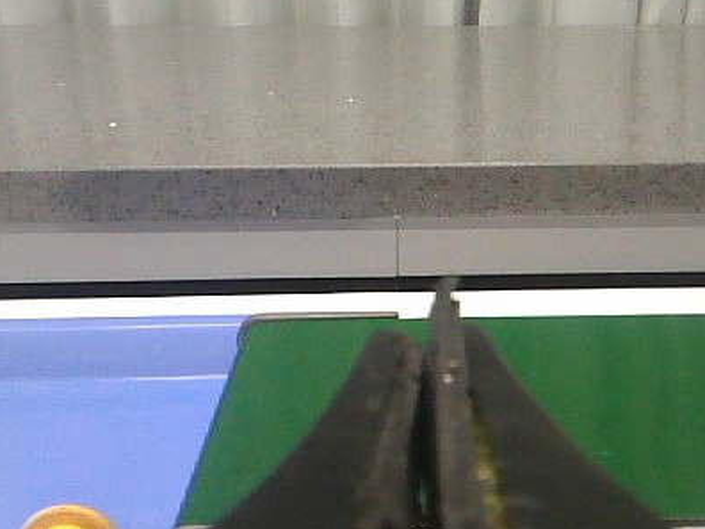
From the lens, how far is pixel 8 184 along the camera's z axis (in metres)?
0.604

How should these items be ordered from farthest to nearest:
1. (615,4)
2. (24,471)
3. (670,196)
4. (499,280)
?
(615,4)
(499,280)
(670,196)
(24,471)

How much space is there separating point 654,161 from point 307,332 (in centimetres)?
29.6

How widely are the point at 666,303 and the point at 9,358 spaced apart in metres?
0.423

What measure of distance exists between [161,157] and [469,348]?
21.30 inches

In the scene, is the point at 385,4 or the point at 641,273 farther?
the point at 385,4

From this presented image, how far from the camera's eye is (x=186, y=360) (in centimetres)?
52.1

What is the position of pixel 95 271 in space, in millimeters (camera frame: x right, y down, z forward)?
(-180, 4, 636)

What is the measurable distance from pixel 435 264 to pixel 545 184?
9.8 centimetres

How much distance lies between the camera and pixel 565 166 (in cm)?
58.6

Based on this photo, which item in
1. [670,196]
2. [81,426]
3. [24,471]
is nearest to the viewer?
[24,471]

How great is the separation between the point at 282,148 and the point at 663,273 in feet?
0.958

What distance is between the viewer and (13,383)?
52.5 centimetres

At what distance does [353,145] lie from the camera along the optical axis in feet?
2.094

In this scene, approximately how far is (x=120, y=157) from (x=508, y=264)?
28.4 centimetres

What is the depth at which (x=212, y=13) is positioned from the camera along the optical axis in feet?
3.841

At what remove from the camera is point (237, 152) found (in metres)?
0.629

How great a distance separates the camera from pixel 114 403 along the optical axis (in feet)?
1.653

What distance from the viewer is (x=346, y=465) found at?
81mm

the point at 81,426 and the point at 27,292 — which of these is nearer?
the point at 81,426

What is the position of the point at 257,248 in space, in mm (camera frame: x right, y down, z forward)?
(-67, -12, 625)

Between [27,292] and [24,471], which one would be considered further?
[27,292]

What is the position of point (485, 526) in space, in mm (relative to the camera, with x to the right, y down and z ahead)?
(11, 21, 71)
